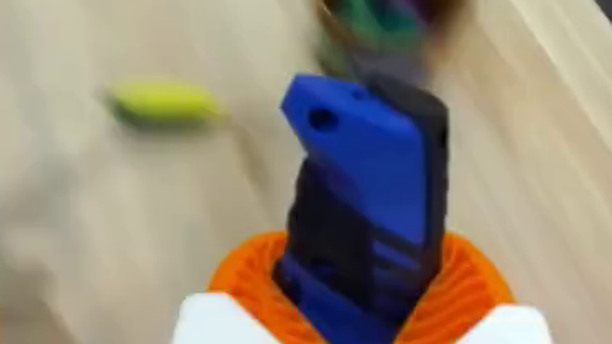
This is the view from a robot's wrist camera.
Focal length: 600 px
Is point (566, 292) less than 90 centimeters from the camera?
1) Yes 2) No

1

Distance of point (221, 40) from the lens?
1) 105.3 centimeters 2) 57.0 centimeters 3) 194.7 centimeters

2

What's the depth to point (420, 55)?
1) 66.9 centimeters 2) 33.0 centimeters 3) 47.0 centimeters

3

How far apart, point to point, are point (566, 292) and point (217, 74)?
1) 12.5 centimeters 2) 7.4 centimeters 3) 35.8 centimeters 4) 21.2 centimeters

3

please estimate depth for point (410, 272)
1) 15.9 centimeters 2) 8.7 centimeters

1

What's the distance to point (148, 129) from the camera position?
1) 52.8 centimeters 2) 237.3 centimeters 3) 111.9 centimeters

1

